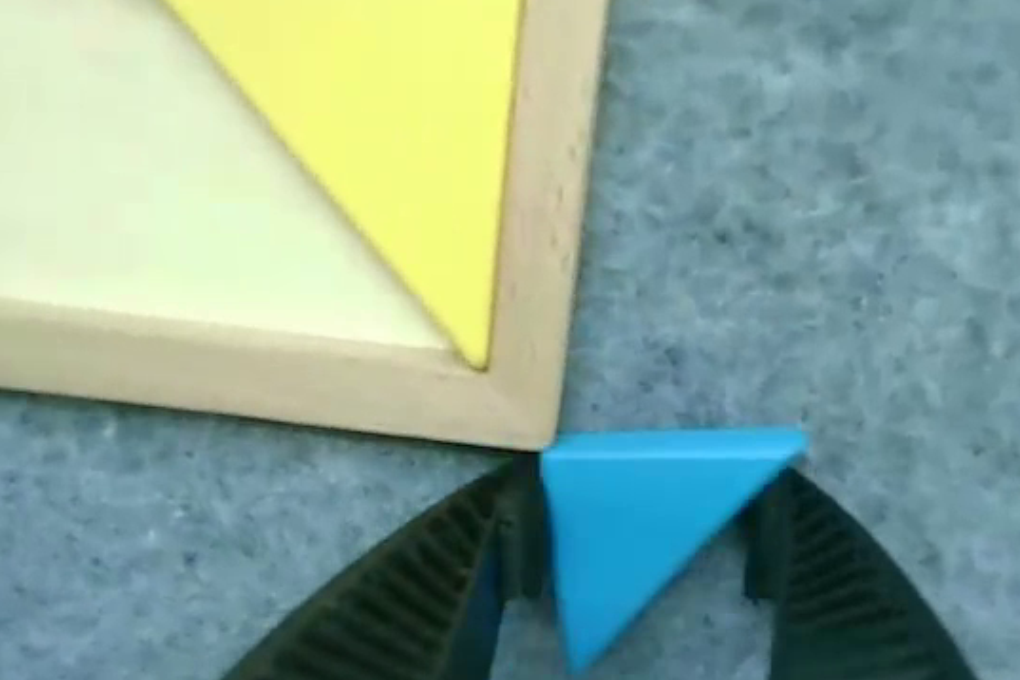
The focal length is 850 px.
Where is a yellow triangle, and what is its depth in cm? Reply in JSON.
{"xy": [346, 61], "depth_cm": 9.6}
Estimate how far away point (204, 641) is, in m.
0.132
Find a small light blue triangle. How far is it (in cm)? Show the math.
Location: (646, 498)
Edge pixels: (574, 436), (693, 556)
Size in pixels = √((693 - 574)² + (556 - 436)²) = 169 px
Physical size ≈ 2.1 cm
Depth = focal length · physical size / size in pixels = 850 · 2.1 / 169 = 10.6 cm
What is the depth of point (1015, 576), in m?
0.117
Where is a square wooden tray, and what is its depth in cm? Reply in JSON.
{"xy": [568, 154], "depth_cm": 9.7}
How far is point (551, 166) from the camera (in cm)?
9.8
